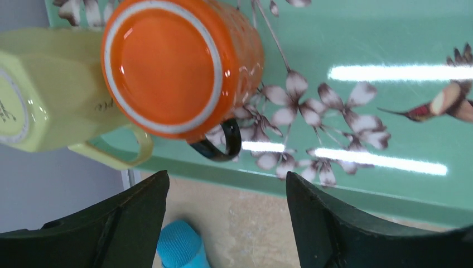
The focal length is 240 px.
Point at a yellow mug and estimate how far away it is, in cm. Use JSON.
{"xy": [49, 94], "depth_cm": 12.7}
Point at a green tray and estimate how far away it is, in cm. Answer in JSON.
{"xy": [390, 111], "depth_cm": 18.9}
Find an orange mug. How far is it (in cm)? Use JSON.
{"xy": [167, 64], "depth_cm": 12.6}
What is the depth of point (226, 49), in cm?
11.8
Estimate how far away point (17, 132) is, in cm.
13.2
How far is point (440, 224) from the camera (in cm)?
20.3
